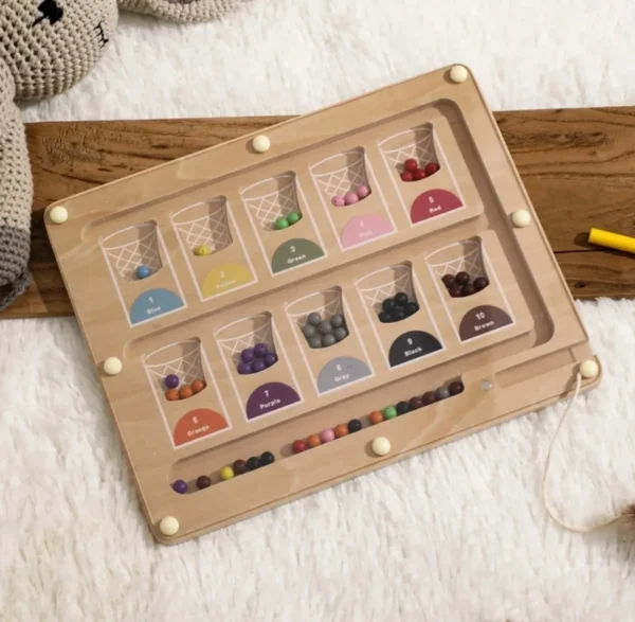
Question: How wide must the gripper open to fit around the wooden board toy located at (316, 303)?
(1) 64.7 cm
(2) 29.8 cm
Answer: (2) 29.8 cm

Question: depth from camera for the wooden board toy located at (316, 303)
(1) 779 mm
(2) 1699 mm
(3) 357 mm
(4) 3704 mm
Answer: (1) 779 mm

